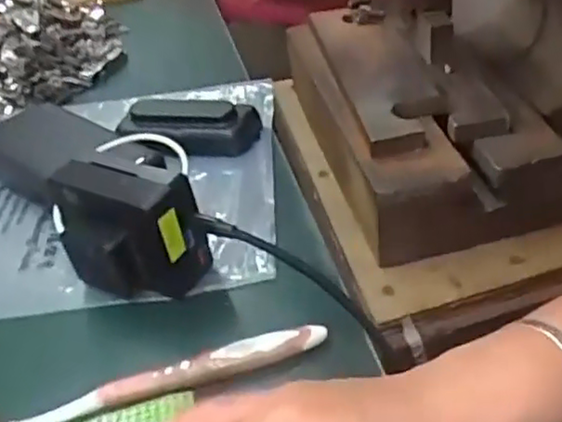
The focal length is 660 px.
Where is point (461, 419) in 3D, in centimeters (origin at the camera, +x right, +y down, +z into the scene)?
(7.0, 8.2, 25.4)

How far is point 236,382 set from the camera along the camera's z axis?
0.34 metres

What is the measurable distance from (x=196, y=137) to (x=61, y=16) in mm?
287

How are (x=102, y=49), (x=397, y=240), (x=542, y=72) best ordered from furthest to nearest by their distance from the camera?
(x=102, y=49) > (x=542, y=72) > (x=397, y=240)

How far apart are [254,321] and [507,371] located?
16.5 centimetres

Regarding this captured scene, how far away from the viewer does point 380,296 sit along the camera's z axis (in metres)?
0.39

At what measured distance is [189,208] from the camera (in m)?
0.38

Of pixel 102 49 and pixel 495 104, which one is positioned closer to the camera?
pixel 495 104

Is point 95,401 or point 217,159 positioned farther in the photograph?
point 217,159

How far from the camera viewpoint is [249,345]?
346 millimetres

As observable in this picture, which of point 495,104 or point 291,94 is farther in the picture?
point 291,94

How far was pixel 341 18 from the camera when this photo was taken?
51.5 centimetres

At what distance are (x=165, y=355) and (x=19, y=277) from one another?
0.369 feet

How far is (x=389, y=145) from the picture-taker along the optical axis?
388 mm

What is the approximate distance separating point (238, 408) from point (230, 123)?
10.64 inches

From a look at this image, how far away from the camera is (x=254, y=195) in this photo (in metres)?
0.45

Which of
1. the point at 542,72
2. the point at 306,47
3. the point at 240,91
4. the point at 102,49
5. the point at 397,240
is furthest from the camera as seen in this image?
the point at 102,49

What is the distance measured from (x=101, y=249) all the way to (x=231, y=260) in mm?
74

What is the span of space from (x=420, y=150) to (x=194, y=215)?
138 mm

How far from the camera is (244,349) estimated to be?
345mm

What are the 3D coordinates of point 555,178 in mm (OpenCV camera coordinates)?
(168, -20, 383)

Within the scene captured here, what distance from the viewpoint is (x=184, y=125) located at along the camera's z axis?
0.52 meters

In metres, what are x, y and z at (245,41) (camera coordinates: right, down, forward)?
(-0.054, -0.266, 1.038)
